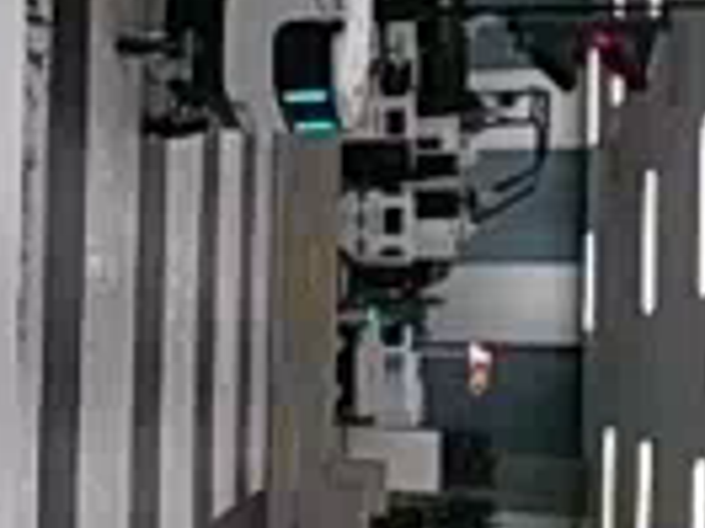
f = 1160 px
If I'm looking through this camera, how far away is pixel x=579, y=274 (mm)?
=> Its depth is about 11210 mm.
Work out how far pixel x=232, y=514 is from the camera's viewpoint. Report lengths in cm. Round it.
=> It's about 543 cm away.
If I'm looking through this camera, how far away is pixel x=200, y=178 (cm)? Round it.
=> Looks like 464 cm.
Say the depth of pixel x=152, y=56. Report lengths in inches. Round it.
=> It's 152 in away.
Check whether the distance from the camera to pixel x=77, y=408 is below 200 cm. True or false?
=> False
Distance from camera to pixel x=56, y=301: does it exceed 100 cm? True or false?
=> True
